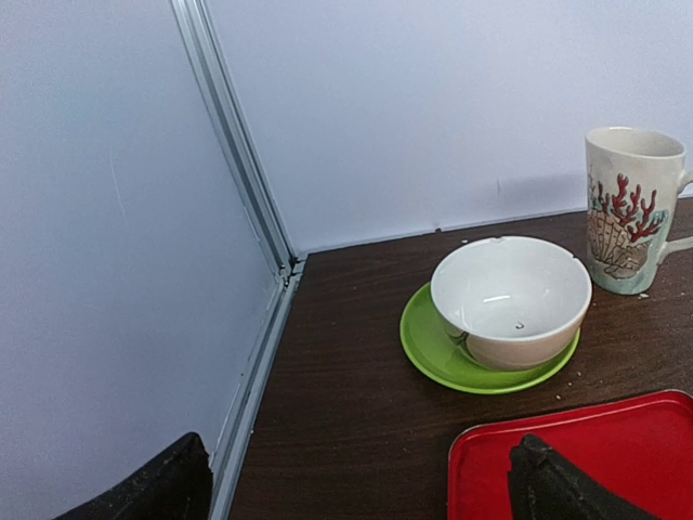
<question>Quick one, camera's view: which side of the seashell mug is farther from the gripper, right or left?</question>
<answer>Right.</answer>
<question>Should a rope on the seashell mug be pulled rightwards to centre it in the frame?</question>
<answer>No.</answer>
